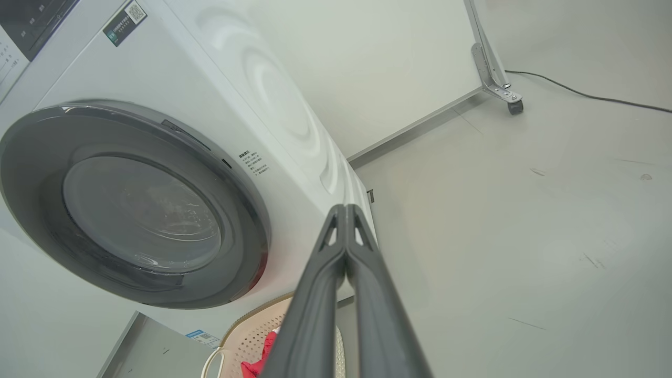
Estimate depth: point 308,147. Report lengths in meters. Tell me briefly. The picture puts point 308,147 at a depth of 0.640 m.
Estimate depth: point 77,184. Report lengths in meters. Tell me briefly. The picture puts point 77,184 at a depth of 0.429 m.
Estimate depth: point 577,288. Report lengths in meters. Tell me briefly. The picture puts point 577,288 at a depth of 0.449 m.
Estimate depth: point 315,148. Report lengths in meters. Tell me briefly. The picture puts point 315,148 at a depth of 0.694 m.
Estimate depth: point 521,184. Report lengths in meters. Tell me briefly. The picture puts point 521,184 at a depth of 0.671 m.
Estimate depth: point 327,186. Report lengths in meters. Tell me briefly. The picture puts point 327,186 at a depth of 0.628 m.
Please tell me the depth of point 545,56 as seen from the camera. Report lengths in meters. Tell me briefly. The camera depth at point 545,56 is 1.004 m.
